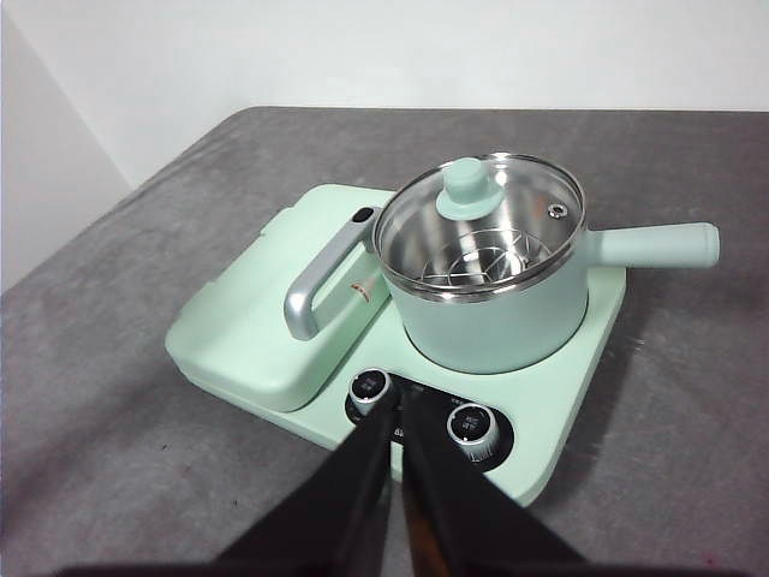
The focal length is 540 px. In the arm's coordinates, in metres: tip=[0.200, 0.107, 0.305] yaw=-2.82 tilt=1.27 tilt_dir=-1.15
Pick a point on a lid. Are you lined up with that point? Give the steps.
Lid: pixel (481, 222)
Spot straight below the gripper: below the image
Offset right in the image ≈ 0.026 m
Offset up in the image ≈ 0.251 m
Image right, in the arm's axes = (cos(yaw), sin(yaw)) = (cos(-2.82), sin(-2.82)) = (-0.949, -0.316)
Image up, in the arm's axes = (-sin(yaw), cos(yaw)) = (0.316, -0.949)
Move = offset right × image right + offset up × image up = 0.026 × (-0.949, -0.316) + 0.251 × (0.316, -0.949) = (0.055, -0.246) m
Target = tip + move = (0.200, 0.107) + (0.055, -0.246) = (0.255, -0.139) m
Length of the move = √(0.055² + (-0.246)²) = 0.252 m
Lined up (within 0.02 m)? 0.252 ≥ 0.02, so no
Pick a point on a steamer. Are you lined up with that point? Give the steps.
Steamer: pixel (493, 320)
Spot straight below the gripper: below the image
Offset right in the image ≈ 0.019 m
Offset up in the image ≈ 0.193 m
Image right, in the arm's axes = (cos(yaw), sin(yaw)) = (cos(-2.82), sin(-2.82)) = (-0.949, -0.316)
Image up, in the arm's axes = (-sin(yaw), cos(yaw)) = (0.316, -0.949)
Move = offset right × image right + offset up × image up = 0.019 × (-0.949, -0.316) + 0.193 × (0.316, -0.949) = (0.043, -0.189) m
Target = tip + move = (0.200, 0.107) + (0.043, -0.189) = (0.243, -0.082) m
Length of the move = √(0.043² + (-0.189)²) = 0.194 m
Lined up (within 0.02 m)? 0.194 ≥ 0.02, so no
